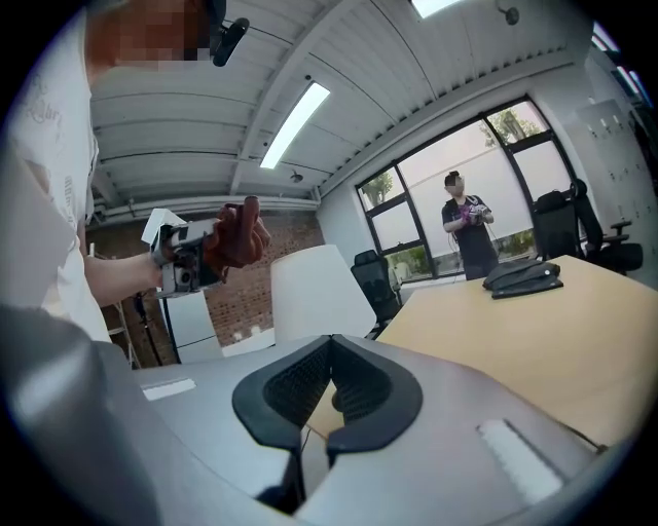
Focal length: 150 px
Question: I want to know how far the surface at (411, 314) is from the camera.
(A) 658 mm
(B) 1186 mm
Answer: (A)

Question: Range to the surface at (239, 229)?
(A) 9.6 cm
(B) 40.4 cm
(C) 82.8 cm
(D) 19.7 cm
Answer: (D)

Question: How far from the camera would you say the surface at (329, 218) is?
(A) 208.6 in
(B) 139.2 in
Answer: (B)

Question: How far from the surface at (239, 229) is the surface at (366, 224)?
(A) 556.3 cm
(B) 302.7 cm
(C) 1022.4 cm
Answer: (B)

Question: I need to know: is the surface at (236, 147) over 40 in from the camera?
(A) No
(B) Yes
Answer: (B)

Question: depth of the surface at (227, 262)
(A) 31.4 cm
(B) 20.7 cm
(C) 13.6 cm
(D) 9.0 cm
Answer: (B)

